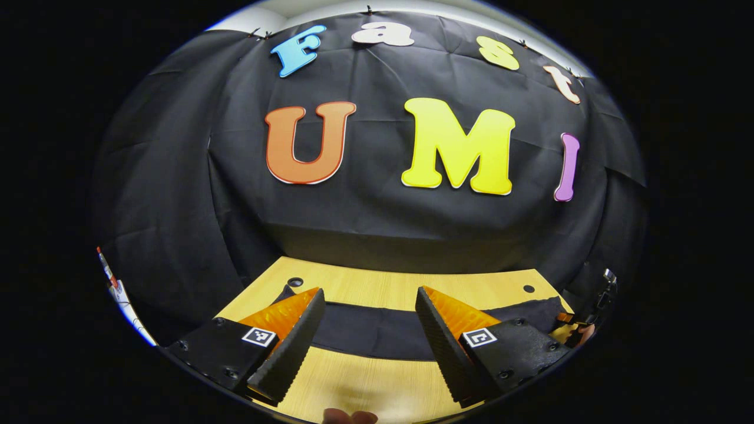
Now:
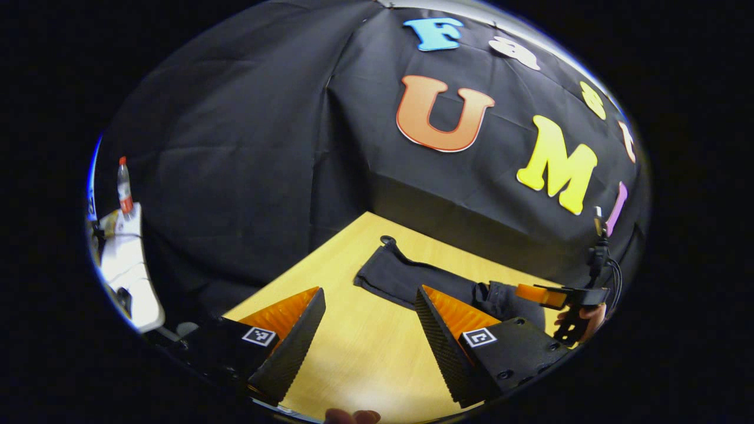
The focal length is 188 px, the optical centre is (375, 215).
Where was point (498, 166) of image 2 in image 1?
[376, 178]
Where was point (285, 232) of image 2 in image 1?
[223, 288]
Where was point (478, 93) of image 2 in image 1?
[336, 104]
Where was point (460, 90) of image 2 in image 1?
[318, 109]
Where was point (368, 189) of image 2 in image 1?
[272, 237]
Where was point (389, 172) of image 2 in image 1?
[277, 216]
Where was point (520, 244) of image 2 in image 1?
[444, 250]
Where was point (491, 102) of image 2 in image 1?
[352, 108]
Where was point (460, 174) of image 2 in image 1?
[339, 200]
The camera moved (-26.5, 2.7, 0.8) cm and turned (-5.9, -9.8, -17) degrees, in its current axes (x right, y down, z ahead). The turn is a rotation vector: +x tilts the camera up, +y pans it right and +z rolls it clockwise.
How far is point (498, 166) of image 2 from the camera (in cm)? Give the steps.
In image 1: (376, 178)
Lens distortion: too large to triangulate
Depth by eye ≈ 50.3 cm
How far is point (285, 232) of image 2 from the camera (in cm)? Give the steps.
In image 1: (223, 288)
Lens distortion: too large to triangulate
Depth by eye ≈ 69.4 cm
